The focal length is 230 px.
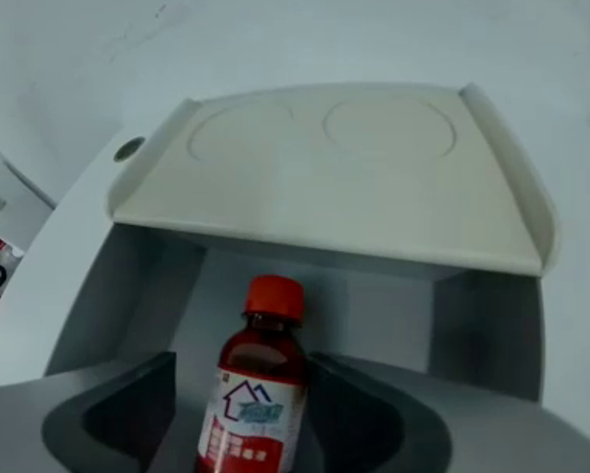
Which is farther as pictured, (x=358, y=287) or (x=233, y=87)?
(x=233, y=87)

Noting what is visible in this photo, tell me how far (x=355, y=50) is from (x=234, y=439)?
384mm

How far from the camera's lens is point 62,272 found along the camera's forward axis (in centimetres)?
17.0

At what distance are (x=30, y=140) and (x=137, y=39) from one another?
589mm

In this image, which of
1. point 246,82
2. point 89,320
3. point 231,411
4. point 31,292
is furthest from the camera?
point 246,82

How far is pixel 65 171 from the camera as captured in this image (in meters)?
0.52

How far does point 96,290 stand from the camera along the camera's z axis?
12.3cm

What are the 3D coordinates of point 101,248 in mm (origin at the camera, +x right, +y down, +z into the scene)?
(-127, 8, 123)

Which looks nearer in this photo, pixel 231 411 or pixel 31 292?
pixel 231 411

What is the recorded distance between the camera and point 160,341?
5.66 inches

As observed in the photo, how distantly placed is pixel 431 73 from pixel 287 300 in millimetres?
344

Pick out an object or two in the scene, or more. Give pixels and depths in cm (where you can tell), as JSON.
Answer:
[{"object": "small red bottle", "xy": [256, 407], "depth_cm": 8.2}, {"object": "open grey box", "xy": [124, 290]}]

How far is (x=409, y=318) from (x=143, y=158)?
195mm

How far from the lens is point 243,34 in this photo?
257 millimetres

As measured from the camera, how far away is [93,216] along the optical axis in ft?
0.71

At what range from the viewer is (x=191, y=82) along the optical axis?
320 mm

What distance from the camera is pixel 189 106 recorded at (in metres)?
0.18

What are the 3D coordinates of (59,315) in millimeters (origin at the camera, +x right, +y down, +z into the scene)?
(-207, 73, 139)
